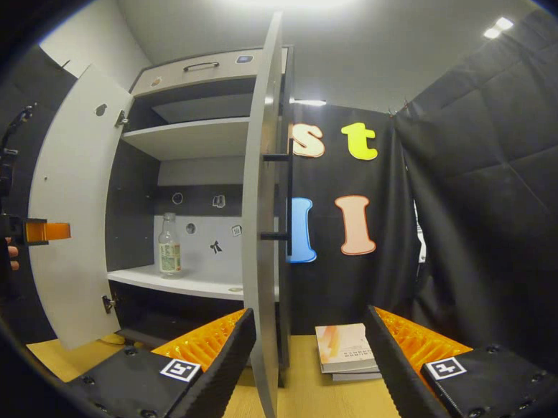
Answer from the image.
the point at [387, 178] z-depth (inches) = 41.3
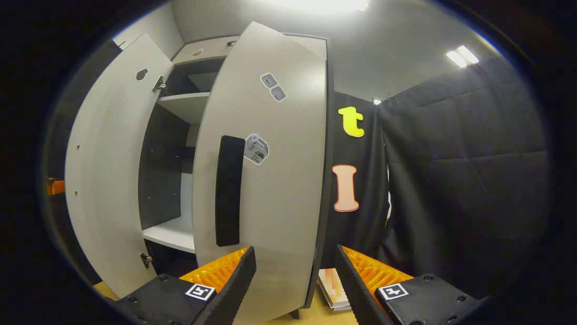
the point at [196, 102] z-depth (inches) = 17.0
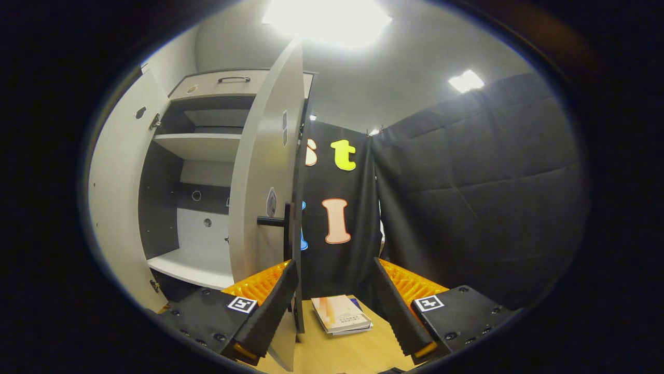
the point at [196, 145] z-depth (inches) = 14.9
